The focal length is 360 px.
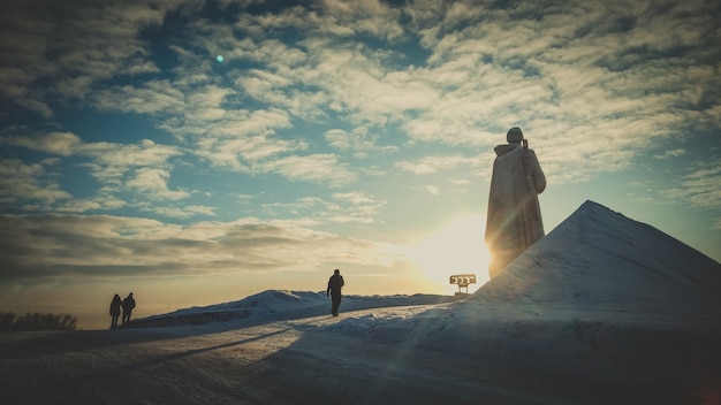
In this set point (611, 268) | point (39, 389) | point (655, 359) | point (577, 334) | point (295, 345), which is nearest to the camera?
point (39, 389)

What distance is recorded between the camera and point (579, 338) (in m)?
5.47

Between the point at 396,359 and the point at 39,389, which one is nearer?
the point at 39,389

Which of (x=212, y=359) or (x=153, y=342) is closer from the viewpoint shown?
(x=212, y=359)

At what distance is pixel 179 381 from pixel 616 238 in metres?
11.1

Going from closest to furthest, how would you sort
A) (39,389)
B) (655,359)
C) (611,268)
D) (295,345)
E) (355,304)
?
(39,389)
(655,359)
(295,345)
(611,268)
(355,304)

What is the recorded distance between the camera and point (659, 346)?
15.7 feet

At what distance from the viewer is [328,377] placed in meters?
4.68

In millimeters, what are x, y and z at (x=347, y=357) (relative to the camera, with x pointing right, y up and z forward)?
(-219, -2564, 5938)

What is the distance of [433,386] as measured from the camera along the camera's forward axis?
14.3 ft

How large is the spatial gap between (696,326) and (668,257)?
5431 millimetres

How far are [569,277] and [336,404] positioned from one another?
7.27 meters

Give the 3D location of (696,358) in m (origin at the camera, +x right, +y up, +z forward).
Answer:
(4.22, -1.96, 4.51)

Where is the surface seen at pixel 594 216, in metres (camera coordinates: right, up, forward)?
(7.30, -0.45, 11.18)

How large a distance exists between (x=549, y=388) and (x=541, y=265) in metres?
5.70

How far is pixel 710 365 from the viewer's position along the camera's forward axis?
4.39 meters

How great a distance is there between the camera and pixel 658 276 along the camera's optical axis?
8.19 metres

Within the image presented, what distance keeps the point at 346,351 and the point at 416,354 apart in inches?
49.5

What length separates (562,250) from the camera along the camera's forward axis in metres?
9.84

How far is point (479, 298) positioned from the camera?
898 centimetres

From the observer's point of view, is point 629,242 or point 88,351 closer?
point 88,351

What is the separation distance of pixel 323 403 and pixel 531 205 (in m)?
13.6

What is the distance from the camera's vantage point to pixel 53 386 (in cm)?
404
